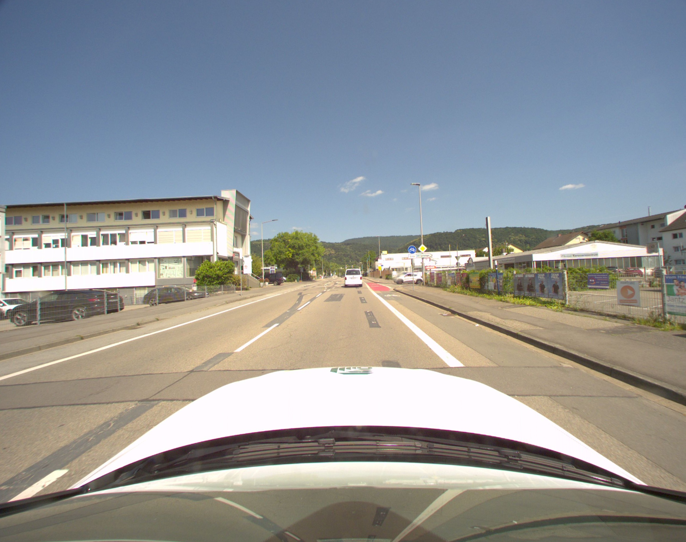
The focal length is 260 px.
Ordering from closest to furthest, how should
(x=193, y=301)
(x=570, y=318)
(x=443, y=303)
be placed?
1. (x=570, y=318)
2. (x=443, y=303)
3. (x=193, y=301)

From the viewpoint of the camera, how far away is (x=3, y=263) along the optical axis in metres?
21.7

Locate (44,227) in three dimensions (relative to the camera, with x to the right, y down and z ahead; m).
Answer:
(-38.24, -5.24, 32.40)

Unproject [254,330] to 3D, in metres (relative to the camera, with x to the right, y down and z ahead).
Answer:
(-2.64, 1.71, 7.26)

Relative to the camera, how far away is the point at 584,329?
221 inches

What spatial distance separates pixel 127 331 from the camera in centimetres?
902

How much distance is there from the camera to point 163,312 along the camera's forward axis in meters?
13.1

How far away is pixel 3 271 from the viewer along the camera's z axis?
852 inches

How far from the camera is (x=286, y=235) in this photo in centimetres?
5640

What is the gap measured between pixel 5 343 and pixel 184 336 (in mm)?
4671

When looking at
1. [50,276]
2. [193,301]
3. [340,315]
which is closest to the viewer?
[340,315]

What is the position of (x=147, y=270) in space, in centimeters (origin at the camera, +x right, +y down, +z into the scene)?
(-2403, 15, 3075)

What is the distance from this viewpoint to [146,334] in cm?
786

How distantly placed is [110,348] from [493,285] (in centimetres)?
1408

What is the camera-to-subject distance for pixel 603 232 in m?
64.0

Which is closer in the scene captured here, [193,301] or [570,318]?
[570,318]

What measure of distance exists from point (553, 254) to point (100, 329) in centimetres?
5359

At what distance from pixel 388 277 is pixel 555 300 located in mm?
36821

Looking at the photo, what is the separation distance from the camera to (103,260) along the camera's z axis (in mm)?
30796

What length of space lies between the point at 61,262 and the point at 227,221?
19.3 m

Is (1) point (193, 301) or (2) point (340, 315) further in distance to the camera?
(1) point (193, 301)

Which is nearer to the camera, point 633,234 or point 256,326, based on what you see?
point 256,326

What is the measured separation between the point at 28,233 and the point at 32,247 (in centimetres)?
185
